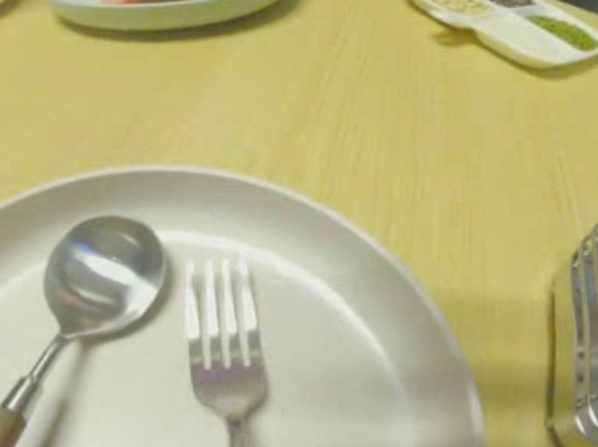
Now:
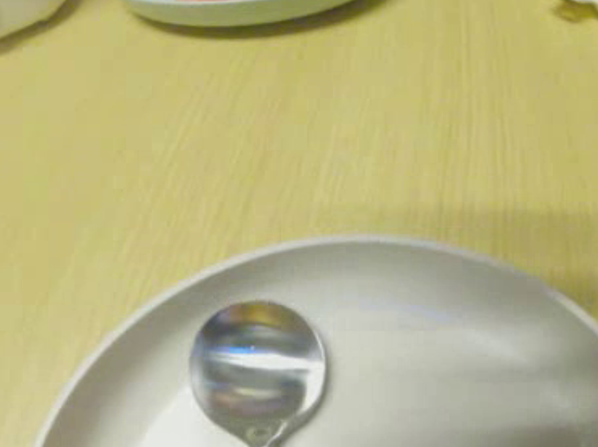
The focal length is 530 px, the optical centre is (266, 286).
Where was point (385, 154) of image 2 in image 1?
[236, 139]
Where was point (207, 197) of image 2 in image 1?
[74, 164]
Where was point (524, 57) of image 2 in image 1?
[391, 72]
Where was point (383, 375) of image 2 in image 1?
[192, 309]
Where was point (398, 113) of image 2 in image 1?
[257, 109]
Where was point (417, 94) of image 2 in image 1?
[280, 95]
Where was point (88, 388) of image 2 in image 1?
out of view
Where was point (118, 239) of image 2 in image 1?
out of view
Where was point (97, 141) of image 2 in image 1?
out of view
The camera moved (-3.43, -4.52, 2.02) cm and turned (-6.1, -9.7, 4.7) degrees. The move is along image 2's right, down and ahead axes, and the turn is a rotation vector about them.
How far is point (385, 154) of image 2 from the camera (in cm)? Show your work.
Same point in image 1: (236, 139)
Lens distortion: too large to triangulate
Estimated depth ~ 23.2 cm
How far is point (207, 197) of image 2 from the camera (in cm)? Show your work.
Same point in image 1: (74, 164)
Lens distortion: too large to triangulate
Estimated depth ~ 23.2 cm
